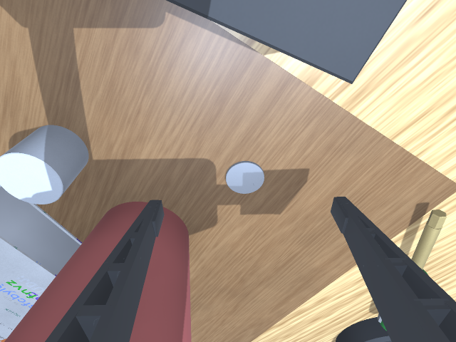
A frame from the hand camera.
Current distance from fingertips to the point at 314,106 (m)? about 0.063 m
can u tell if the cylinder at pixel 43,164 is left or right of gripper left
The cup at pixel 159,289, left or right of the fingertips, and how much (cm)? left 4.3 cm
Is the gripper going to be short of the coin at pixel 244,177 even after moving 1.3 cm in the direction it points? yes
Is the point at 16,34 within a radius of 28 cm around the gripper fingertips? yes
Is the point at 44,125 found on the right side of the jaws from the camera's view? no
